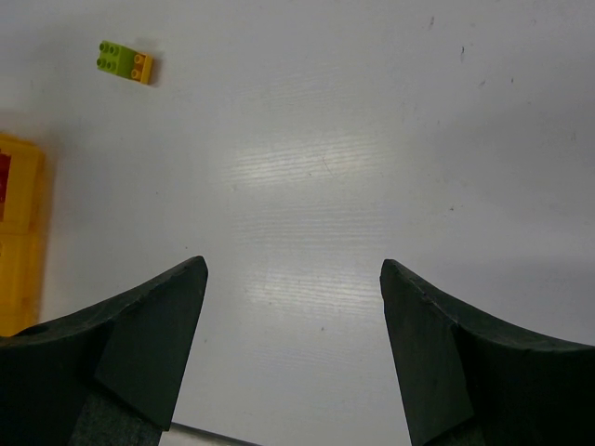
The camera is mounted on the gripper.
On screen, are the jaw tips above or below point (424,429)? above
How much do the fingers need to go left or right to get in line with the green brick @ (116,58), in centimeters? left: 19.9
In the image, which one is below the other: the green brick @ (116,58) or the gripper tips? the gripper tips
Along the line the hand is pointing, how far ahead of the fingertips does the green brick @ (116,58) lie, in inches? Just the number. 11.8
